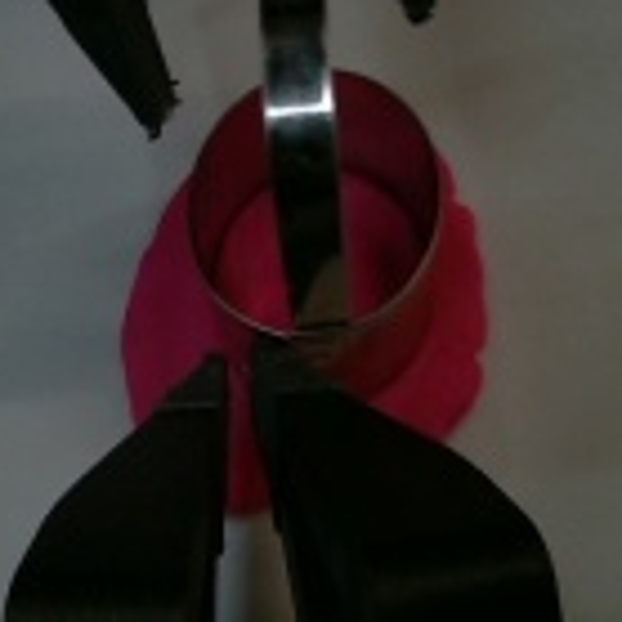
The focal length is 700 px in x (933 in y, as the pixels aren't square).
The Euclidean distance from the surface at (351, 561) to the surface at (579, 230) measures 11.9 cm.
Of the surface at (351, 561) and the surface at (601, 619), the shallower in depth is the surface at (351, 561).
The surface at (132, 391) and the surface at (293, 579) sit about 5.9 cm from each other.
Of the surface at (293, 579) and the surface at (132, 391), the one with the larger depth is the surface at (132, 391).
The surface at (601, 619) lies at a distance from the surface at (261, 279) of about 8.5 cm.
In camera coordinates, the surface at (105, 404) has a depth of 16.7 cm.
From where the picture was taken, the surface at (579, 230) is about 17.7 cm away.
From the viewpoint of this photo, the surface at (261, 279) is 16.1 cm away.
